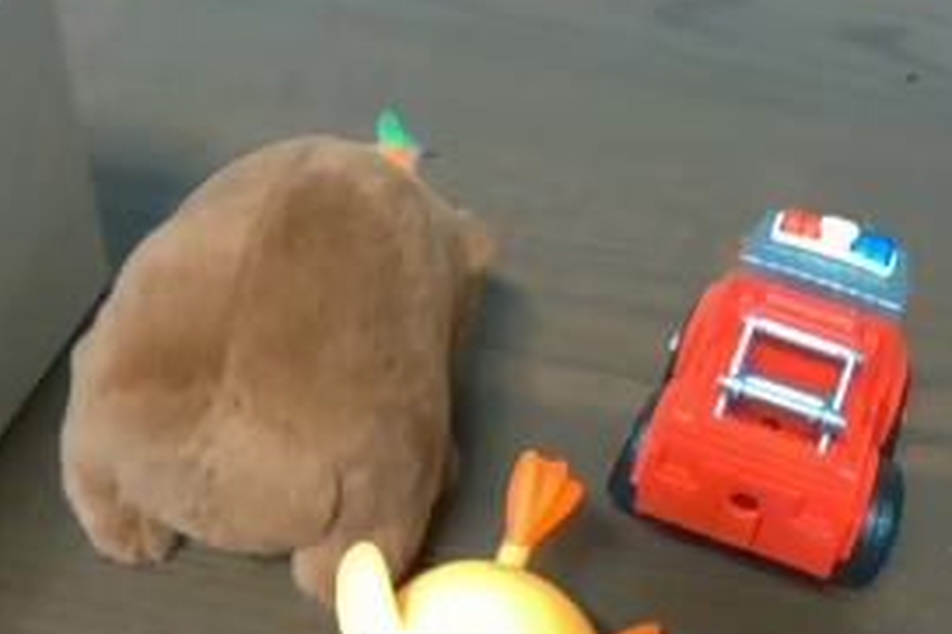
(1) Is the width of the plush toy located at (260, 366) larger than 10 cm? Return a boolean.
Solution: False
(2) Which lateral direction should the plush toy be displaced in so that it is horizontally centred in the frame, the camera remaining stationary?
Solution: right
